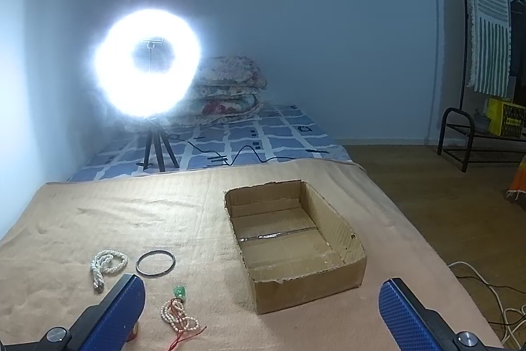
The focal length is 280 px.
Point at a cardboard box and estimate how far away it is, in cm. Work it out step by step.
Pixel: (302, 252)
Endpoints: (242, 254), (347, 222)
Size in pixels = √((347 − 242)² + (254 − 222)²) = 110 px
Physical size ≈ 18.3 cm
Distance from the camera = focal length × physical size / size in pixels = 280 × 18.3 / 110 = 46.6 cm
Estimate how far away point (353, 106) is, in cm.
186.7
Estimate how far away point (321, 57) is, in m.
1.688
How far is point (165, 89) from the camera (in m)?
0.745
